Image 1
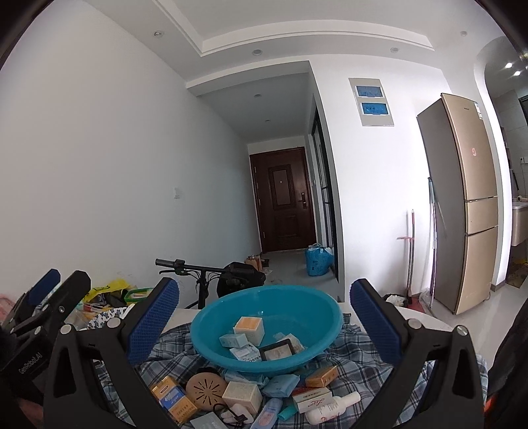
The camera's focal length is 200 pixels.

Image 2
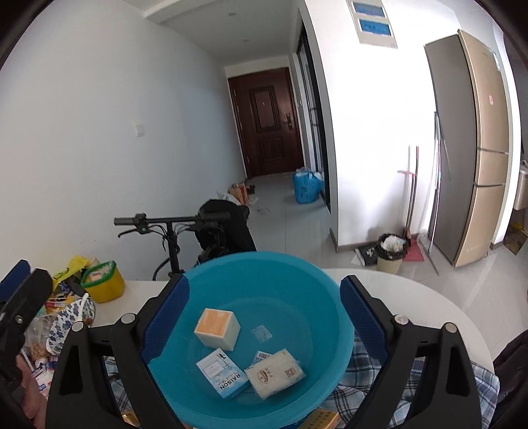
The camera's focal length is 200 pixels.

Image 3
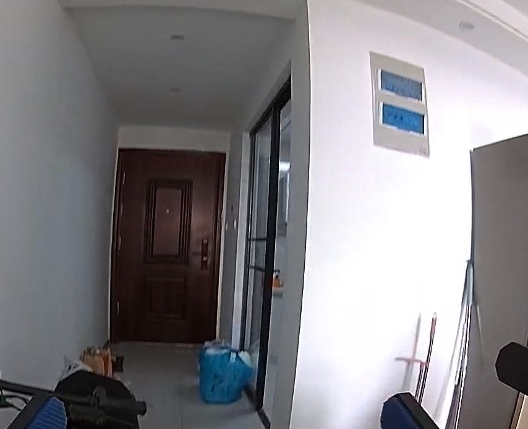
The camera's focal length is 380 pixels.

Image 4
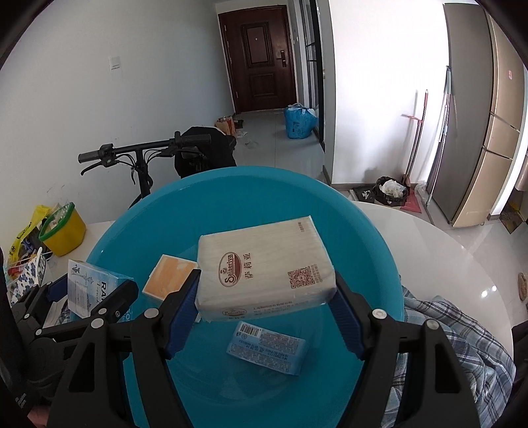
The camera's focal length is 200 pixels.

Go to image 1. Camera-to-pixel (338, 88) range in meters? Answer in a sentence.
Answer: I'd estimate 1.43 meters.
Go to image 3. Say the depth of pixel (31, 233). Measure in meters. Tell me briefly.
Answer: Estimated at 1.61 meters.
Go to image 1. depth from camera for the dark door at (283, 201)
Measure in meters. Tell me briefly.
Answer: Roughly 4.35 meters.
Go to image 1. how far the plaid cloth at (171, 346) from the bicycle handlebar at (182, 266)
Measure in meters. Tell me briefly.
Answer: Best guess: 0.53 meters.
